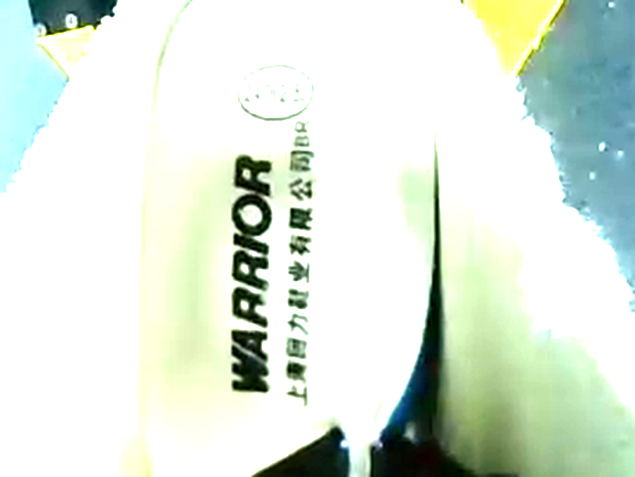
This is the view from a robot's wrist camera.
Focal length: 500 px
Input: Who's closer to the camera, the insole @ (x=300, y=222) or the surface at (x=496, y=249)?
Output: The surface at (x=496, y=249).
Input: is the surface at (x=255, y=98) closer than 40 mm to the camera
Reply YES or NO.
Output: NO.
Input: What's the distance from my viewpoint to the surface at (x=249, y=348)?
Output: 100 mm.
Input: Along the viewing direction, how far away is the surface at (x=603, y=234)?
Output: 106 mm.
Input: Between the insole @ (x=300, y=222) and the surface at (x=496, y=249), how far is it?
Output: 39 mm.
